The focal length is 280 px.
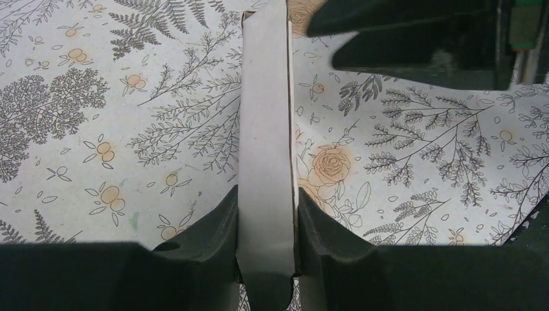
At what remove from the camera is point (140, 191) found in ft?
0.64

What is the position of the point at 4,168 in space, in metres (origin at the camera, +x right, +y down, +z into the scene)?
(-0.195, 0.007, 0.198)

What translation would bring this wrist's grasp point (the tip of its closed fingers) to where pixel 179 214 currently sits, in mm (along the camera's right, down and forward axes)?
(-64, 19, 39)

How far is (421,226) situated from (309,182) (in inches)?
3.19

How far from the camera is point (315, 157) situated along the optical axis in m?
0.20

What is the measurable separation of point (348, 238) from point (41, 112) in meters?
0.25

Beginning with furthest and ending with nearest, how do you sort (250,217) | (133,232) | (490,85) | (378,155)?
(378,155)
(133,232)
(490,85)
(250,217)

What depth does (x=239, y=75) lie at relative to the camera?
228mm

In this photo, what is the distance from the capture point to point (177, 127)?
0.692 feet

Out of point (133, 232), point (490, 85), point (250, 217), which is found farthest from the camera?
point (133, 232)

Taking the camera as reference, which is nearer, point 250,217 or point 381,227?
point 250,217

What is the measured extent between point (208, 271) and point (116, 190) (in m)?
0.15

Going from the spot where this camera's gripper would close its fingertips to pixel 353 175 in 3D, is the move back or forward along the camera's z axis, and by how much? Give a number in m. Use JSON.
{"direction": "forward", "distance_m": 0.051}

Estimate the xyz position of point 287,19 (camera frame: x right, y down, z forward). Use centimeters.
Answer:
(0.6, -7.2, 14.2)

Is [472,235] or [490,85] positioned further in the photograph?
[472,235]

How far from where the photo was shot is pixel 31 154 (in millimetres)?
202

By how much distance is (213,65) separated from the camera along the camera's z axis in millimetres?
231

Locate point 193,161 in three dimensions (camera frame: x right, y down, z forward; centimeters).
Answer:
(-6.0, 0.2, 20.2)

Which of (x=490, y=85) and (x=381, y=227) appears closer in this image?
(x=490, y=85)

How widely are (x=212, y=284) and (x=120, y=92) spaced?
7.86 inches

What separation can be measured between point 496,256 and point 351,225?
0.525 ft

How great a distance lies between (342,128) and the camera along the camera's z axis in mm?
213

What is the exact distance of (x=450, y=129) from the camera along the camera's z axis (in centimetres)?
21.4

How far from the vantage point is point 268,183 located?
0.363 feet

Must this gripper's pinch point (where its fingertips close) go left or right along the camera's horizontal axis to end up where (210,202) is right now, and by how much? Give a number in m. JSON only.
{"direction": "left", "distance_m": 0.043}

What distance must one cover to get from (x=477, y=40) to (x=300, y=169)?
123 millimetres

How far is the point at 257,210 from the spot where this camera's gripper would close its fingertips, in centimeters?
4.1
